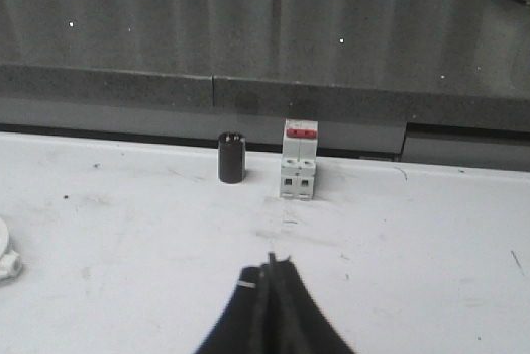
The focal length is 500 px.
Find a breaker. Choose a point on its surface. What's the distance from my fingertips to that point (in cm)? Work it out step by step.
Where the fingertips would meet: at (273, 303), depth ≈ 11.7 cm
Breaker: at (301, 133), depth ≈ 50.3 cm
Forward = object depth - fingertip depth = 50.3 - 11.7 = 38.6 cm
Right of the fingertips ≈ 3.8 cm
Down from the fingertips ≈ -6.6 cm
Total distance = √(forward² + right² + down²) = √(38.6² + 3.8² + (-6.6)²) = 39.3 cm
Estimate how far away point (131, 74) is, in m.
0.565
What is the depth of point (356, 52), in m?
0.648
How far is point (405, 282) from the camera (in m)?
0.430
